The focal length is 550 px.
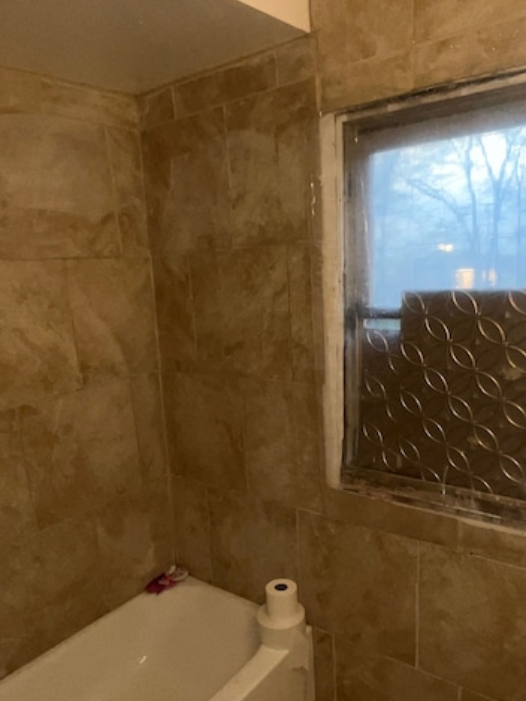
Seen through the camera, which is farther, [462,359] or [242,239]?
[242,239]

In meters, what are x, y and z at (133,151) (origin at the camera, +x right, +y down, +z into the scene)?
(-0.41, -0.64, 1.90)

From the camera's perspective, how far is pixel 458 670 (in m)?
1.38

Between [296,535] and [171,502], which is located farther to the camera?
[171,502]

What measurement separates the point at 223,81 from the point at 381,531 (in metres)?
1.35

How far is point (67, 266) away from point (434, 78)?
1.14m

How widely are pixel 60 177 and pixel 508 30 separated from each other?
124 cm

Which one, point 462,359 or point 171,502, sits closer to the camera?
point 462,359

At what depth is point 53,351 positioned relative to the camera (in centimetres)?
171

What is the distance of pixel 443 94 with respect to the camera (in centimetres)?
128

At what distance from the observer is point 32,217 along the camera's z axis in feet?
5.45

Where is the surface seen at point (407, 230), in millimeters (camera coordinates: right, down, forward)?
(365, -291, 1383)

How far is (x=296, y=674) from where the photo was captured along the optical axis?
65.2 inches

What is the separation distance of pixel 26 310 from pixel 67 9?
29.8 inches

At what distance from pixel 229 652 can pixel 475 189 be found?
1.65 metres

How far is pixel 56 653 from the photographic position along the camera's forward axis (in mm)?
1707

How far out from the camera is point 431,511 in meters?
1.37

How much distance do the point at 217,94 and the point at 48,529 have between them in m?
1.40

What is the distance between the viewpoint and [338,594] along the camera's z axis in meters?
1.60

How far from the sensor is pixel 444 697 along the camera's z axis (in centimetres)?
142

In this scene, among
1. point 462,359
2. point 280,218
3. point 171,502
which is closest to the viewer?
point 462,359

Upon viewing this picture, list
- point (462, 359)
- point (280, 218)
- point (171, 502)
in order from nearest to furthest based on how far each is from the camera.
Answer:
point (462, 359)
point (280, 218)
point (171, 502)

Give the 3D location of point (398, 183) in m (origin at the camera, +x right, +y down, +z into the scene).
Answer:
(0.34, -0.41, 1.39)
